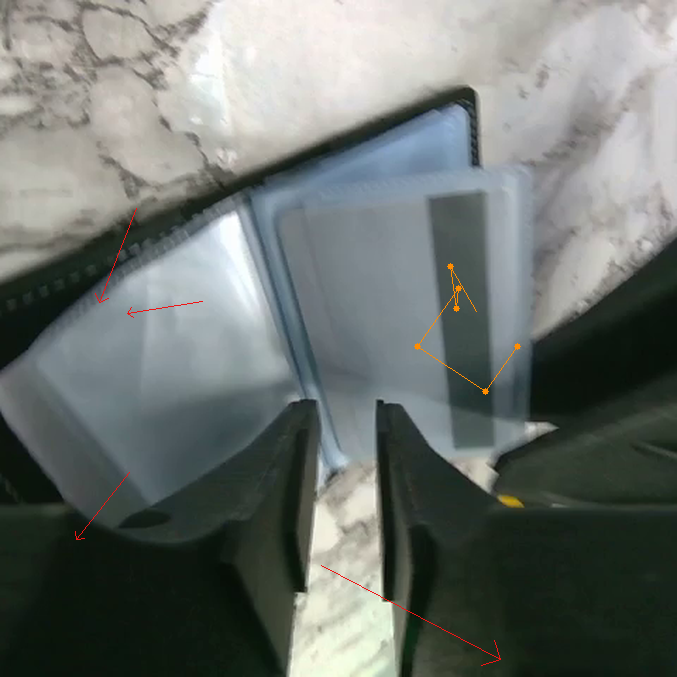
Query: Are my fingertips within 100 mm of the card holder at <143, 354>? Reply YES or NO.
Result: YES.
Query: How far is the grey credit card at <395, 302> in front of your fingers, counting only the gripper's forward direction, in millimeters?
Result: Around 16 mm.
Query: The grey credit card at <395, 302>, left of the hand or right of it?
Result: Right.
